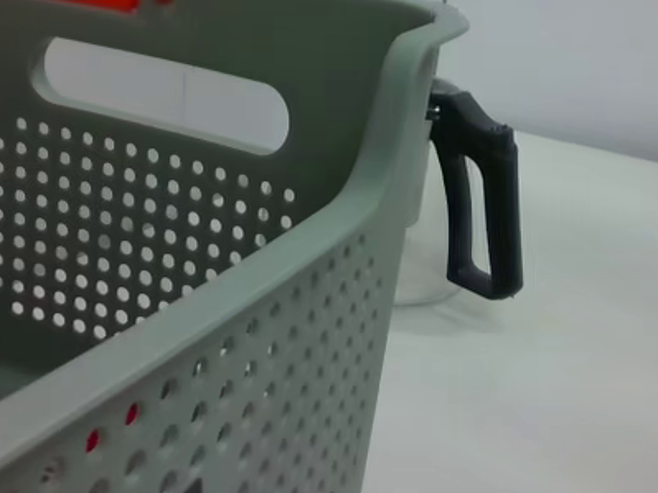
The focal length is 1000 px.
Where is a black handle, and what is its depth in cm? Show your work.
Position in the image: (464, 134)
Edge pixels: (468, 93), (492, 297)
Apparent span = √((492 - 468)² + (297 - 93)²) = 205 px
Physical span ≈ 10.6 cm
Distance from the camera = focal length × physical span / apparent span = 1000 × 10.6 / 205 = 51.7 cm
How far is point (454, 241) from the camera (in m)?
0.527
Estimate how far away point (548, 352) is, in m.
0.517
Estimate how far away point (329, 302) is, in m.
0.253
